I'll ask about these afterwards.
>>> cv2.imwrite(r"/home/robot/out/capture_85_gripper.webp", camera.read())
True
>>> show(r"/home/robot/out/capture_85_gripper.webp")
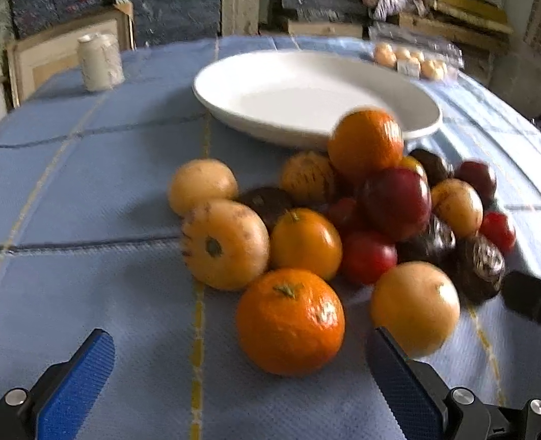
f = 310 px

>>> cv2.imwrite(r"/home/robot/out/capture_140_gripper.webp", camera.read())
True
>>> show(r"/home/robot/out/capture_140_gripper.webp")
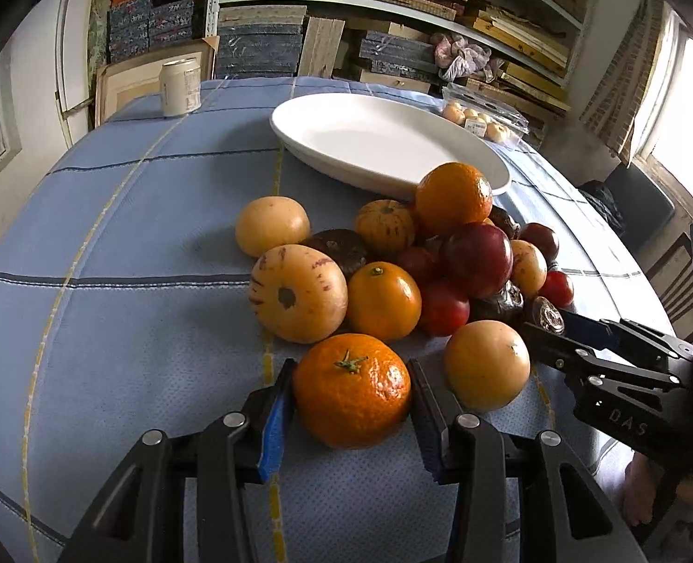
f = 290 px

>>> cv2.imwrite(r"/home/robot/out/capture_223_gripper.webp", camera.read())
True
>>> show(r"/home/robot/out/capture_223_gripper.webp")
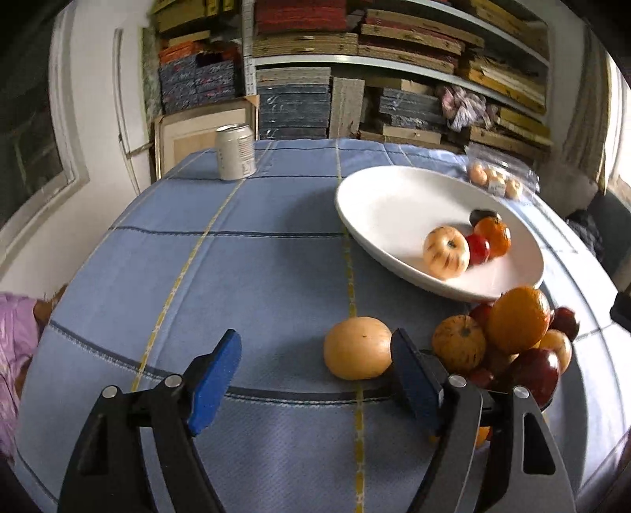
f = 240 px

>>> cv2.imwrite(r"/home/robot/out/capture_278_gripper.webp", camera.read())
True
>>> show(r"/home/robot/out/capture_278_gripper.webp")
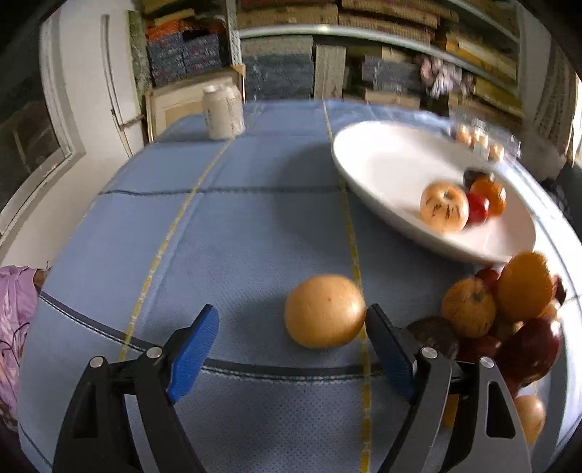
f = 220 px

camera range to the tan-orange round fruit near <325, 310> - 10cm
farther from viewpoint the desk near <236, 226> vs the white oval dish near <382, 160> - the white oval dish
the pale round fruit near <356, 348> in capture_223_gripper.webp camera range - 13cm
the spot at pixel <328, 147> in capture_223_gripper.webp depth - 50cm
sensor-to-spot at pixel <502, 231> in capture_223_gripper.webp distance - 20cm
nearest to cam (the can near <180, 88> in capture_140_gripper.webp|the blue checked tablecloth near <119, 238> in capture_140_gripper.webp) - the blue checked tablecloth
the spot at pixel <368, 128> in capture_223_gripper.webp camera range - 121cm
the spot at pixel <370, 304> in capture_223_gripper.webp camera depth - 19cm
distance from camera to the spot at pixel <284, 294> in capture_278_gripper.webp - 14cm
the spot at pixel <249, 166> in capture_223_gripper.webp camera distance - 36cm
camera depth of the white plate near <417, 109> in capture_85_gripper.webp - 30cm
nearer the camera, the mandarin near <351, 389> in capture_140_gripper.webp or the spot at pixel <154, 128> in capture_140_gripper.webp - the mandarin near <351, 389> in capture_140_gripper.webp
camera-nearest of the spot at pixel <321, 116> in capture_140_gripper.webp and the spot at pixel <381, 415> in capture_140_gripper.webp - the spot at pixel <381, 415> in capture_140_gripper.webp
